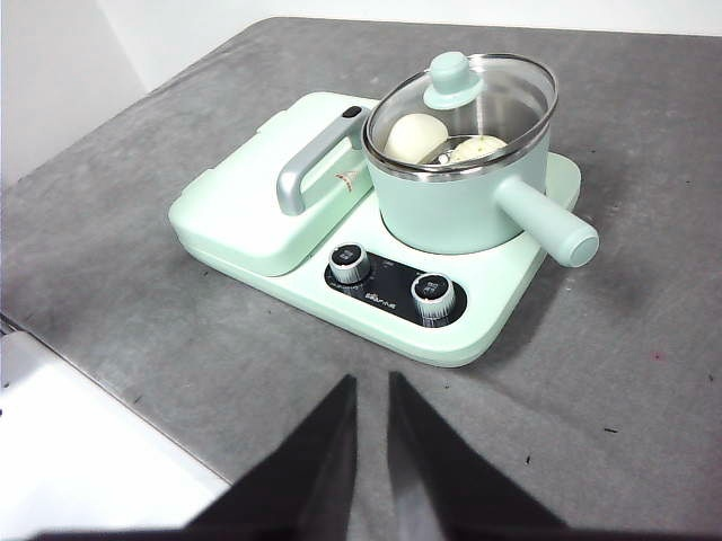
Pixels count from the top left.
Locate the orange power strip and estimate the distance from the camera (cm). I can't spot any orange power strip.
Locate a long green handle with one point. x=546, y=220
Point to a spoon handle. I don't see the spoon handle anywhere in the frame.
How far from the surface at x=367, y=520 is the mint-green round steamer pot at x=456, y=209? 23.7 centimetres.
